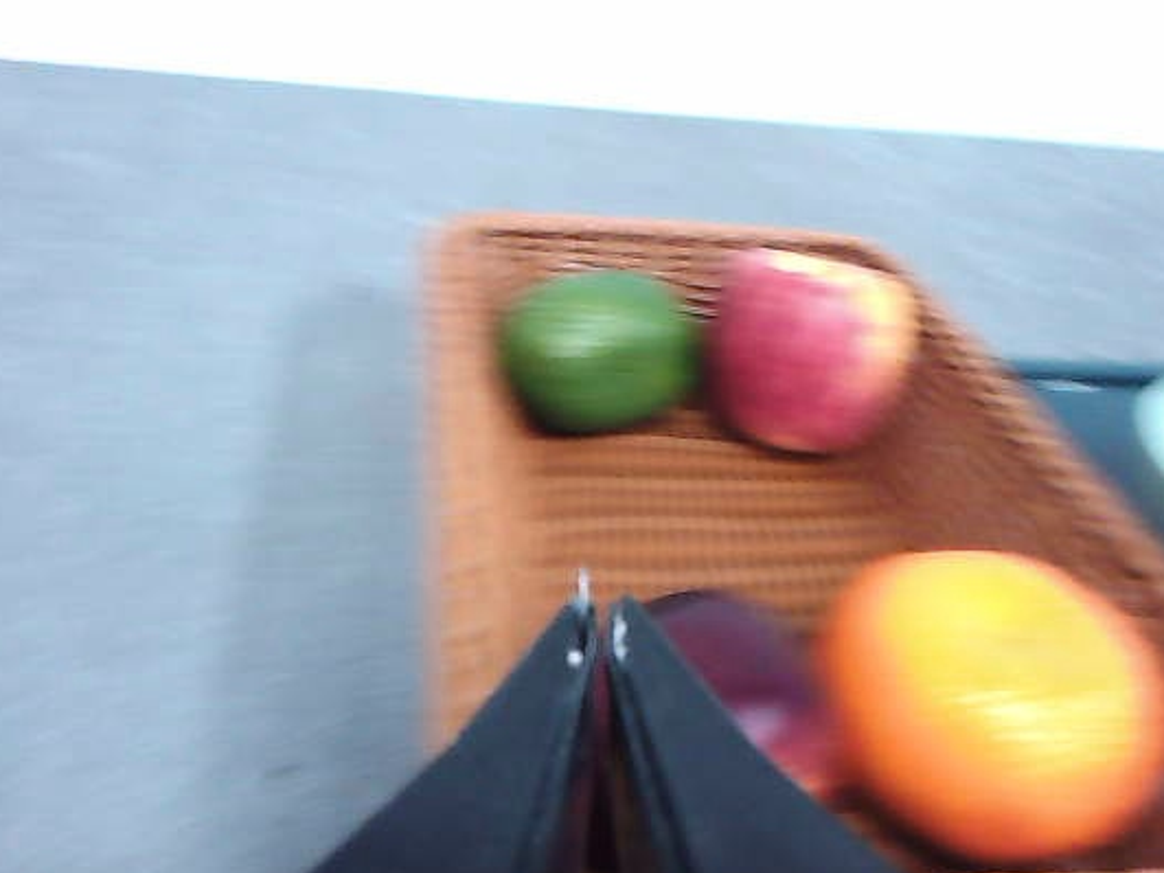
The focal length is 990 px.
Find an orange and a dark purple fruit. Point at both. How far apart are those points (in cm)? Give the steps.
Orange: pixel (991, 700), depth ~ 22.0 cm
Dark purple fruit: pixel (744, 676), depth ~ 21.1 cm
Gap in the image plane ~ 5.6 cm
Depth gap = 22.0 - 21.1 = 0.9 cm
Straight-line distance = sqrt(gap in the image plane**2 + depth gap**2) = sqrt(5.6**2 + 0.9**2) = 5.7 cm
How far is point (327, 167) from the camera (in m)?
0.575
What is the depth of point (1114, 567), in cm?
28.0
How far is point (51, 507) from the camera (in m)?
0.326
